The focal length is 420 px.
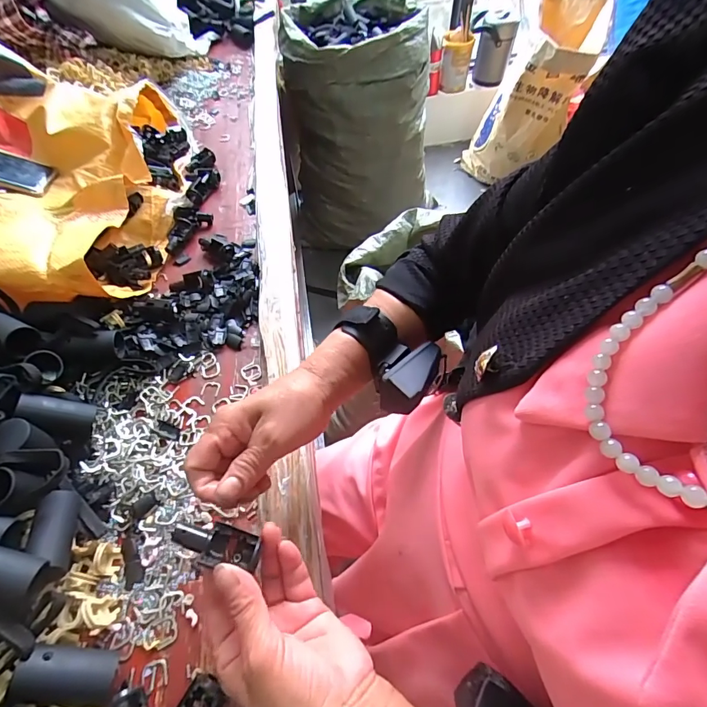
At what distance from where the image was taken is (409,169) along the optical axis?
122.4 centimetres

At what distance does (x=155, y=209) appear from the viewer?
57.7cm

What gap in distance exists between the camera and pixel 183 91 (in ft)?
2.658

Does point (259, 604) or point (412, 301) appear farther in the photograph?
point (412, 301)

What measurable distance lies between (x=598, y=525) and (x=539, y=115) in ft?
4.788

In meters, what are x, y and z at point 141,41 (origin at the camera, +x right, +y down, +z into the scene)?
(-0.438, -0.642, 0.821)

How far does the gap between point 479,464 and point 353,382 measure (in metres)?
0.133

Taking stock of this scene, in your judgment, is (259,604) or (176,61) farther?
(176,61)

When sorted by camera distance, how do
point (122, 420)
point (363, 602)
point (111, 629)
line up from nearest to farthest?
point (111, 629) < point (363, 602) < point (122, 420)

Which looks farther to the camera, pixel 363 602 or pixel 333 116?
pixel 333 116

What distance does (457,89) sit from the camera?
5.350 feet

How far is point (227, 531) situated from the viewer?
26.2 centimetres

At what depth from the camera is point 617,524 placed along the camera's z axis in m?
0.164

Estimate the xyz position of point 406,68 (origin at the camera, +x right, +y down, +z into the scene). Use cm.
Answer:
(12.6, -68.6, 98.9)

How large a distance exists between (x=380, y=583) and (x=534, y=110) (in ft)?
4.703

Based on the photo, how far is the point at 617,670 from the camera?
0.155 metres

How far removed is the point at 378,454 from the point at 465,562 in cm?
20.1

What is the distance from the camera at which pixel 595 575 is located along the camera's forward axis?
0.556 feet

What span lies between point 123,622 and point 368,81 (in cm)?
109.5

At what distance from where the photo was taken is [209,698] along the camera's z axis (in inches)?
11.32

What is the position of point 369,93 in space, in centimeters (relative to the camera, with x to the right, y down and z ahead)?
(3.7, -63.3, 99.9)

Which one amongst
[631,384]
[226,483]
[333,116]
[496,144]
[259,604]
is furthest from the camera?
[496,144]

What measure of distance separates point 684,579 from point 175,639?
1.078 feet
